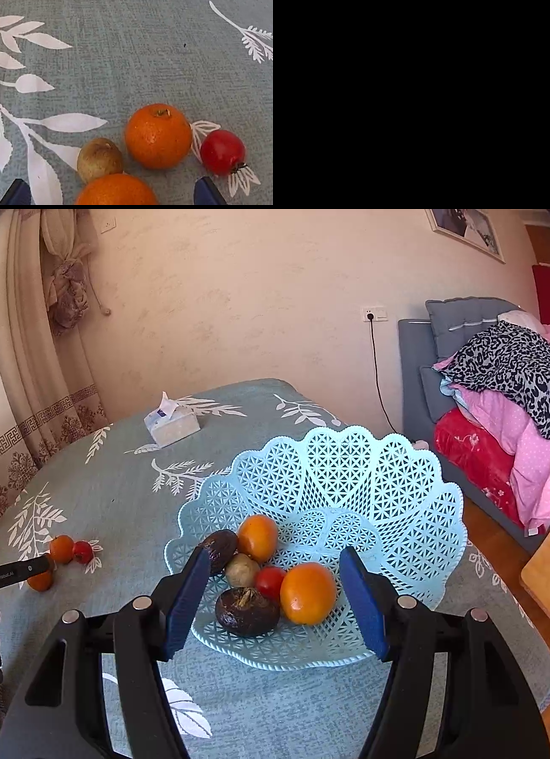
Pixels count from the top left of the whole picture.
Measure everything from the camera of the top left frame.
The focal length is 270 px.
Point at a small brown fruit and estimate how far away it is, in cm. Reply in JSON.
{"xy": [99, 158], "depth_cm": 13.6}
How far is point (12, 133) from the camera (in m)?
0.161
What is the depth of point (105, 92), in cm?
19.2
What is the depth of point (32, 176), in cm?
14.5
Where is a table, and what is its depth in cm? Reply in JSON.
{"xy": [71, 15], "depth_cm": 24.7}
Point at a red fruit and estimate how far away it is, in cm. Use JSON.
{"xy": [222, 152], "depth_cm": 15.0}
